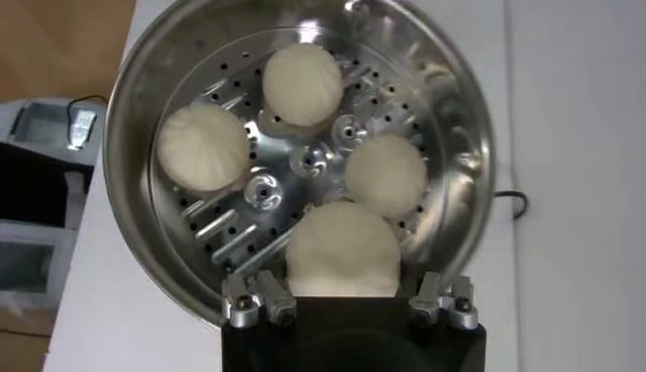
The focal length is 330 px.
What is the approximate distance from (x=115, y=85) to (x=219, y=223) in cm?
13.3

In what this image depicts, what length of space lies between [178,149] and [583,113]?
25.39 inches

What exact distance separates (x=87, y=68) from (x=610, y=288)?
1.565 m

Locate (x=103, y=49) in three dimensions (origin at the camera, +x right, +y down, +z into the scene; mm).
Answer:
(-814, -504, 1194)

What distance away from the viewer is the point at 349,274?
226 millimetres

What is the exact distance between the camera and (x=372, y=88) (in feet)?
1.125

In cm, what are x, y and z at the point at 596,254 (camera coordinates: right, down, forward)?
(41.9, 10.4, 50.9)

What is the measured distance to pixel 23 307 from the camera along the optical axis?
83.5cm

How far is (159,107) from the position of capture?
298 mm

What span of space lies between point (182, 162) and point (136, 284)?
234 millimetres

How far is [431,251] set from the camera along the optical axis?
291mm

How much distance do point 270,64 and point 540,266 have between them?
0.477 metres

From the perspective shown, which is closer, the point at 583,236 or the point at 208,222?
the point at 208,222

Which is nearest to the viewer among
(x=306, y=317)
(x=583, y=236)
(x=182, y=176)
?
(x=306, y=317)

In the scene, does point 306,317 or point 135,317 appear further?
point 135,317

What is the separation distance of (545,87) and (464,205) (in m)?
0.435

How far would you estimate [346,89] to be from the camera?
0.340 meters

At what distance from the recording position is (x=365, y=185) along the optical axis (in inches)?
11.48

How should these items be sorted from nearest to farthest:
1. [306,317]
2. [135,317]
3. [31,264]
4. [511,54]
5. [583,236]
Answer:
1. [306,317]
2. [135,317]
3. [583,236]
4. [511,54]
5. [31,264]

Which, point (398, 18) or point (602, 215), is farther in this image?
point (602, 215)

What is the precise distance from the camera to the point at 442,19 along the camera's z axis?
1.838 feet

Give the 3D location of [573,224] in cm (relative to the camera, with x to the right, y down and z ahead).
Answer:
(38.8, 5.9, 51.4)

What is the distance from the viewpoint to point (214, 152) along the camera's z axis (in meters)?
0.266
